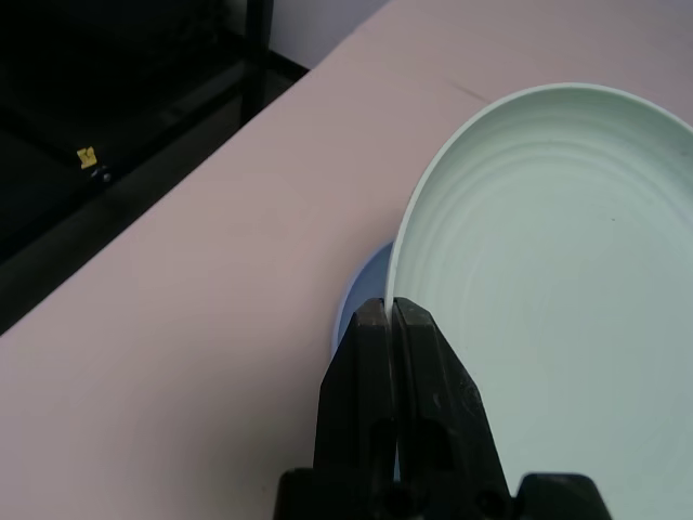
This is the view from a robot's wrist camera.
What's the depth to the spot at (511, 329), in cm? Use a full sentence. From the viewpoint of this photo, the spot at (511, 329) is 16.0 centimetres away.
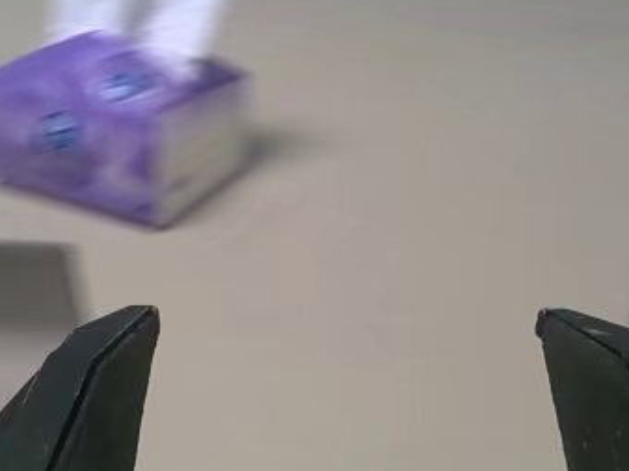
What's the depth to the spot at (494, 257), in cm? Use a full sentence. From the viewpoint of this photo, the spot at (494, 257) is 37.6 centimetres away.
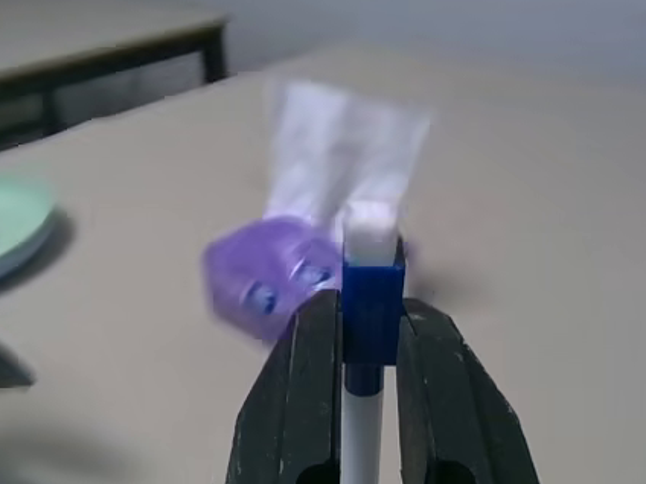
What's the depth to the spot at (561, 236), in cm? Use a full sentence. From the viewpoint of this photo, the spot at (561, 236) is 56.6 centimetres away.
